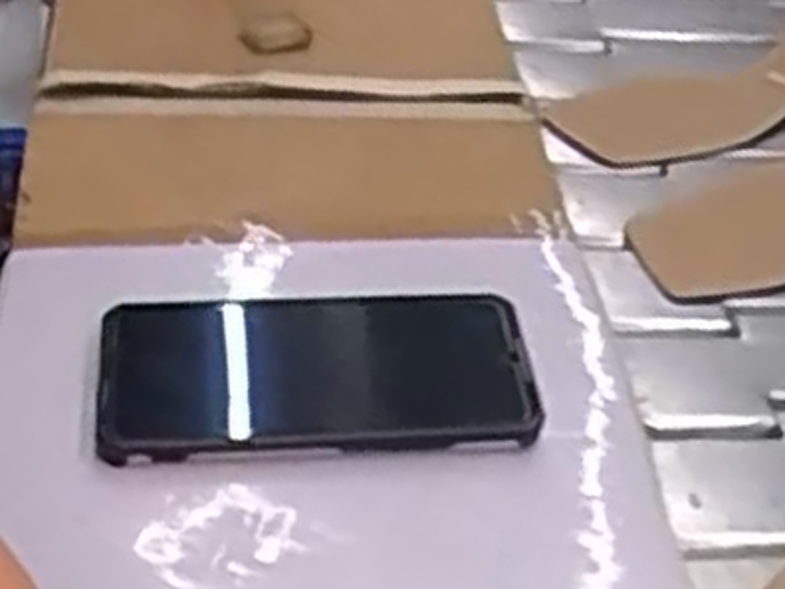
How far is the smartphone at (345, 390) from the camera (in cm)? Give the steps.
Edge pixels: (95, 390), (532, 371)
Real size parallel to the image plane ≈ 16.8 cm
Apparent size = √((532 − 95)² + (390 − 371)²) = 437 px
Focal length ≈ 1460 px
Depth = focal length × real size ÷ apparent size = 1460 × 16.8 ÷ 437 = 56.1 cm
